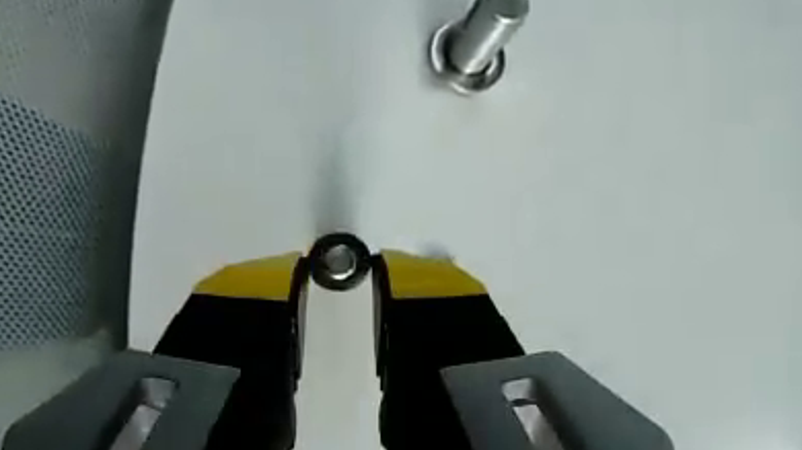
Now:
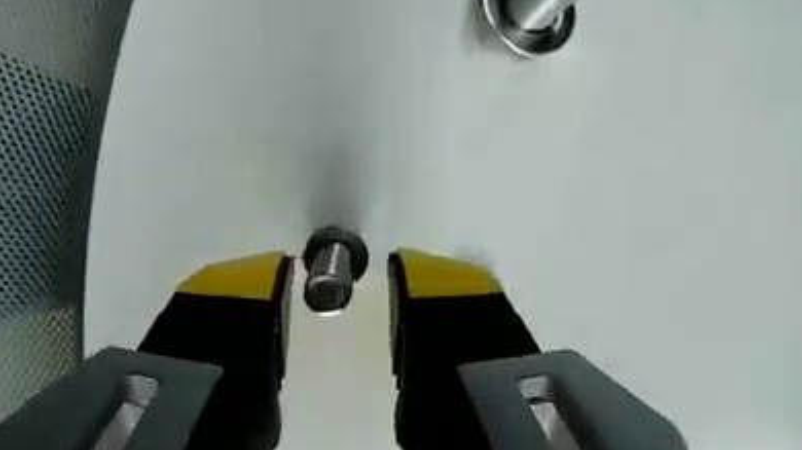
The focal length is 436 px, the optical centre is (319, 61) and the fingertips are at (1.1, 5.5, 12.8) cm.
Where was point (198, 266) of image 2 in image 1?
[217, 267]
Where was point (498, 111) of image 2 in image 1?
[449, 136]
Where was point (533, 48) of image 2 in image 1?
[473, 87]
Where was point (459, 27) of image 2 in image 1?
[416, 70]
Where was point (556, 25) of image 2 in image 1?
[490, 68]
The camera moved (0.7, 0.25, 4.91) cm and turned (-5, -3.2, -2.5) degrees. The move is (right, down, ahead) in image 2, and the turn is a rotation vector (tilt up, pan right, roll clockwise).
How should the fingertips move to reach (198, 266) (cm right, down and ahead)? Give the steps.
In image 1: (217, 267)
Lens distortion: large, but it mostly cancels out here
Corrected for the turn = (217, 267) rotated by (5, 3.2, 2.5) degrees = (238, 216)
Disparity in y = 216 - 266 = -50 px
Pixels from centre = 216 - 61 = 155 px
Depth = (focal length × move down - pixels from centre × move ahead) / disparity = (436 × 0.25 - 155 × 4.91) / (-50) = (109 - 761.05) / (-50) = -652.05 / (-50) = 13.0 cm
Right of the camera ≈ -4.0 cm
Down from the camera ≈ 6.9 cm
From the fingertips = (right, down, depth) - fingertips = (-4.0, 6.9, 13.0) - (1.1, 5.5, 12.8) = (-5.1, 1.4, 0.2) cm
Between the fingers? no
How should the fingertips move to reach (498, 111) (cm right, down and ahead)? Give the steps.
In image 1: (449, 136)
Lens distortion: too large to triangulate
Depth ≈ 14.2 cm
Right of the camera ≈ 6.2 cm
Down from the camera ≈ 1.8 cm
From the fingertips = (right, down, depth) - fingertips = (6.2, 1.8, 14.2) - (1.1, 5.5, 12.8) = (5.1, -3.7, 1.4) cm
Between the fingers? no
